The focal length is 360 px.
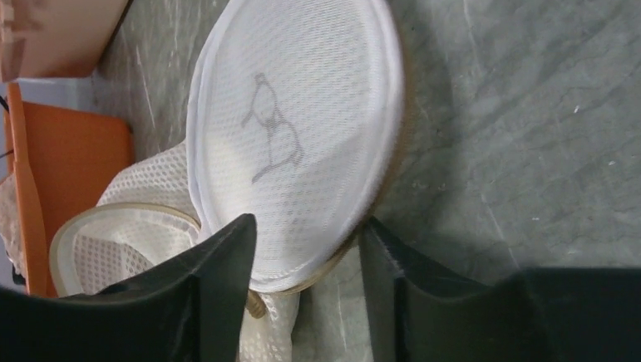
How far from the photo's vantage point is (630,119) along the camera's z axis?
0.089m

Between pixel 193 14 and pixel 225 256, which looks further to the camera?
pixel 193 14

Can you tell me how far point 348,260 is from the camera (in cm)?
16.8

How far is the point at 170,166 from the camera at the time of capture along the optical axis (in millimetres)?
227

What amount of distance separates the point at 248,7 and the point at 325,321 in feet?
0.543

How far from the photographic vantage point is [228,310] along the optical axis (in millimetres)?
97

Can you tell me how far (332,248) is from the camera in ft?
0.463

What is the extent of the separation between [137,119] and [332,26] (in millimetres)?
327

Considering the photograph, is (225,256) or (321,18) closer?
(225,256)

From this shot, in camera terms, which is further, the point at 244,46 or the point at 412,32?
the point at 244,46

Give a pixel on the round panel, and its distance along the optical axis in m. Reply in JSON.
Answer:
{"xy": [295, 120], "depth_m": 0.161}

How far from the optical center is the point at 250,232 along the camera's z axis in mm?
132

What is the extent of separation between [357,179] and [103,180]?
35.1 cm

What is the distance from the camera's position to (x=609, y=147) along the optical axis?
92 mm

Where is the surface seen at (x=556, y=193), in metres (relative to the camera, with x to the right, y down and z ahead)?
(0.067, 0.003, 0.102)

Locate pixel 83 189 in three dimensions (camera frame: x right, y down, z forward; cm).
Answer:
(-24.4, 0.9, 36.9)

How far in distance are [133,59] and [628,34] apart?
0.421 metres

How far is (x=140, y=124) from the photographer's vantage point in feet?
1.280
